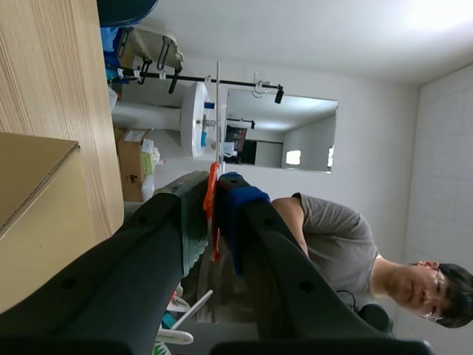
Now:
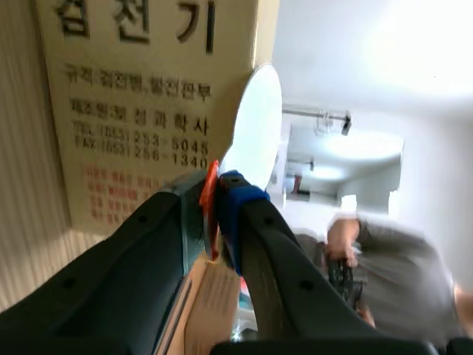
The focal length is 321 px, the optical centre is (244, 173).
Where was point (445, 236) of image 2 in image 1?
[374, 189]
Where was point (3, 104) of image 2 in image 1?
out of view
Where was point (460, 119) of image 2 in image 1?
[389, 77]
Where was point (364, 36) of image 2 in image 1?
[294, 0]
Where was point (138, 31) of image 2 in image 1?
out of view
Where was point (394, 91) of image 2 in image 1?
[327, 52]
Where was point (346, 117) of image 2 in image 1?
[279, 85]
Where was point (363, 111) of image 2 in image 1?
[299, 71]
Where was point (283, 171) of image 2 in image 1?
[223, 136]
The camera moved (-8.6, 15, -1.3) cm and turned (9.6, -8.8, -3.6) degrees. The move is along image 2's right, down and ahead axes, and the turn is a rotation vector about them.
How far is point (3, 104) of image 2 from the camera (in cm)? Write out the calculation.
Same point in image 1: out of view, so can't triangulate
Depth by eye: about 13.8 cm
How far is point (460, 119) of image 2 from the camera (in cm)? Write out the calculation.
Same point in image 1: (389, 77)
Lens distortion: small
With the camera's turn undone = (389, 77) rotated by (-9.6, 8.8, 3.6) degrees = (451, 139)
Disparity in y = 139 - 119 = 20 px
Pixels from centre = 139 - 173 = -34 px
Depth = (focal length * move down - pixels from centre * move ahead) / disparity = (321 * 15 - (-34) * (-1.3)) / 20 = (4815 - 44.2) / 20 = 4770.8 / 20 = 238.5 cm
